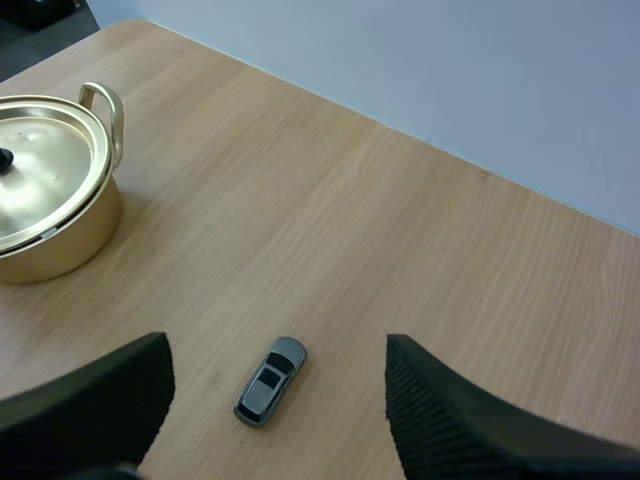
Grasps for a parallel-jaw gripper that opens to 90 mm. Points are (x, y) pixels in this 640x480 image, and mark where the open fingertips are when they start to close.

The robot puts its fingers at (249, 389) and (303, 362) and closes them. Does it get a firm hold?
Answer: No

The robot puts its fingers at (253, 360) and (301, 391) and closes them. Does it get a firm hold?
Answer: Yes

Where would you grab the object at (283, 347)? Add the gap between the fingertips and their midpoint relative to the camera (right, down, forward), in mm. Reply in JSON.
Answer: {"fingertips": [[246, 367], [300, 398]], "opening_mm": 47, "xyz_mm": [-36, 103, 286]}

